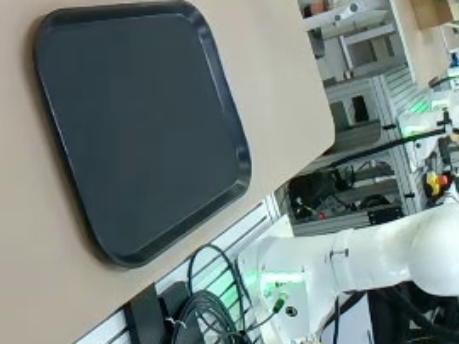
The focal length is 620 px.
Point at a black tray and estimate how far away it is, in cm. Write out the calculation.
Pixel: (131, 74)
Opposite edges: (108, 8), (183, 236)
Apparent size = √((183 − 108)² + (236 − 8)²) = 240 px
Physical size ≈ 26.6 cm
Distance from the camera = focal length × physical size ÷ apparent size = 620 × 26.6 ÷ 240 = 68.7 cm
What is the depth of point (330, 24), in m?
2.730
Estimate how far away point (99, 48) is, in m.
0.630
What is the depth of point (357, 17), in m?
2.686
